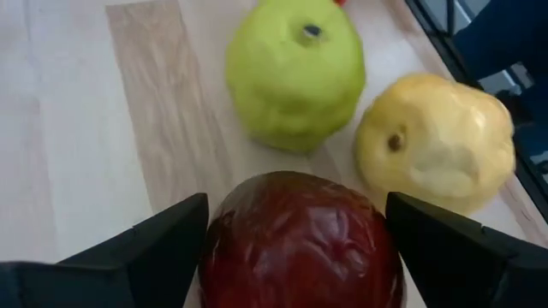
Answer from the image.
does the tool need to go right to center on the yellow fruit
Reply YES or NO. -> YES
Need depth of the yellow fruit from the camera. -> 119 mm
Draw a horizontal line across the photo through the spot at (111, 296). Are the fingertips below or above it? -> above
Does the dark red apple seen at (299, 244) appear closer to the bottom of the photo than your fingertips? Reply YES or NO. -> YES
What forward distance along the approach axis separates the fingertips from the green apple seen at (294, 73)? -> 27 mm
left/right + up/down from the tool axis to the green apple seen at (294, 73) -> left by 2 mm, up by 48 mm
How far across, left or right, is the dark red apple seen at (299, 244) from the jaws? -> left by 3 mm
